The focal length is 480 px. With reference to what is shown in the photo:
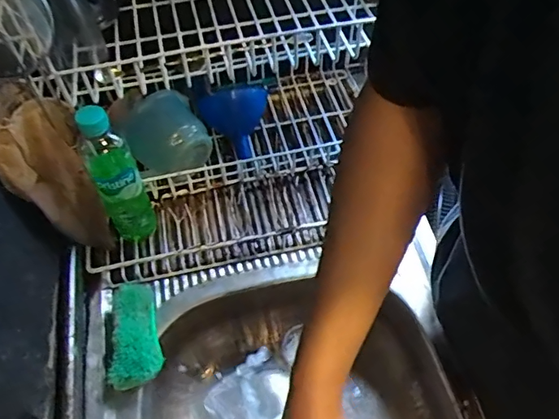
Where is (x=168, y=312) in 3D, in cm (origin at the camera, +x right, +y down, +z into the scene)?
(-14.5, 13.4, 63.1)

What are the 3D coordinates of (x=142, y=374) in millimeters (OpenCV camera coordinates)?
(-158, 191, 556)

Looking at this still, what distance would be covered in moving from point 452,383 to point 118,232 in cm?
47.1

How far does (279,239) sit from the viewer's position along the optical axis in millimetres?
668

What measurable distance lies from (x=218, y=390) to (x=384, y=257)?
284 millimetres

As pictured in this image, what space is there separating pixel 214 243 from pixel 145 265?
0.323 ft

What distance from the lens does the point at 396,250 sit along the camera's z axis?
15.43 inches

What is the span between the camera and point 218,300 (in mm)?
644

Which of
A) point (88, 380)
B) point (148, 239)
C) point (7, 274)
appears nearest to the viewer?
point (7, 274)

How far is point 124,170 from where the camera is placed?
1.854ft

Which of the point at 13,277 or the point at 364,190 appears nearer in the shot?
the point at 364,190

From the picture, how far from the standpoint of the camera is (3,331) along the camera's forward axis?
0.432 m

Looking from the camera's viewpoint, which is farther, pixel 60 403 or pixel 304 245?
pixel 304 245

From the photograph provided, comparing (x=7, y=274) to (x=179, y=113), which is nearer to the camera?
(x=7, y=274)

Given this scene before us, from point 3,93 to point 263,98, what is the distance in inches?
13.92

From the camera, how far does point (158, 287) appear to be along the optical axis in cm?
64.4

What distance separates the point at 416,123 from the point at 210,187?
0.403 meters

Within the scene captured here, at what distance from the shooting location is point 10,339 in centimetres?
44.2

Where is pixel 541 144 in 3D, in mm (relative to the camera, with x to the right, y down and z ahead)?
(200, -50, 367)

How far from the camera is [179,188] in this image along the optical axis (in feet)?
2.311

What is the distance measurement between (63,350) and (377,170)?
398mm

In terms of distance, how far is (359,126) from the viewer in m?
0.382

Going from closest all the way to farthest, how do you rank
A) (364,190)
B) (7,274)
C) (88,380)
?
1. (364,190)
2. (7,274)
3. (88,380)
